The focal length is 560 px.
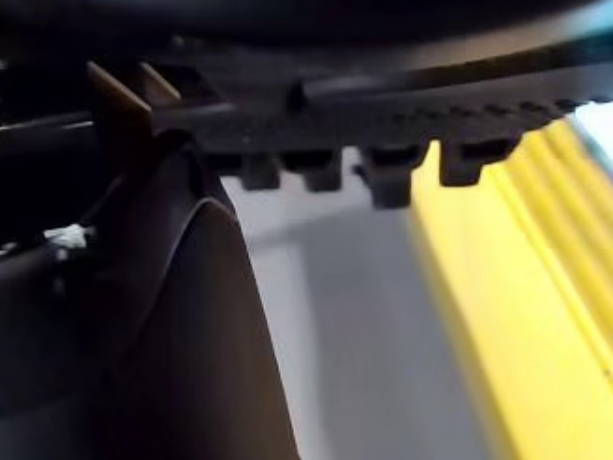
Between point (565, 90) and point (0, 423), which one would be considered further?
point (565, 90)

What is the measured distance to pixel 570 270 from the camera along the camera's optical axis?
0.209 metres

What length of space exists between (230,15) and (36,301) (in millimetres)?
34

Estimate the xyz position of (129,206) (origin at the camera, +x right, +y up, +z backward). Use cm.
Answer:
(-1.8, 0.2, -5.7)

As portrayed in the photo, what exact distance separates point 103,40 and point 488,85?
0.047m

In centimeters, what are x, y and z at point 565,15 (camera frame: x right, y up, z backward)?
(2.8, 2.3, -6.1)

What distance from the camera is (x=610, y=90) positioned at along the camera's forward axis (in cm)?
7.5

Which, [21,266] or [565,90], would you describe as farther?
[565,90]

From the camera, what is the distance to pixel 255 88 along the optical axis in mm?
72

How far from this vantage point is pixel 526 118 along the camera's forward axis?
0.269 ft

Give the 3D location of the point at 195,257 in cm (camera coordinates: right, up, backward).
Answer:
(-1.3, -0.3, -6.5)

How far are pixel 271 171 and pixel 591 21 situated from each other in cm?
5.6

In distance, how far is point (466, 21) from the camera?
0.198 ft

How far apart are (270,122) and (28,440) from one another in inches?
1.97

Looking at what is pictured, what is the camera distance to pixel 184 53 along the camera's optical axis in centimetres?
6.4

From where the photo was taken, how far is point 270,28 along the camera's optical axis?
0.060 metres

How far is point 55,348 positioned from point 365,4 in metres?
0.046

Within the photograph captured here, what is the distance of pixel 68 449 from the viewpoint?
0.173 ft

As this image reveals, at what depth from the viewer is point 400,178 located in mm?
104

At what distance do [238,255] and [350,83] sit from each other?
0.028 meters
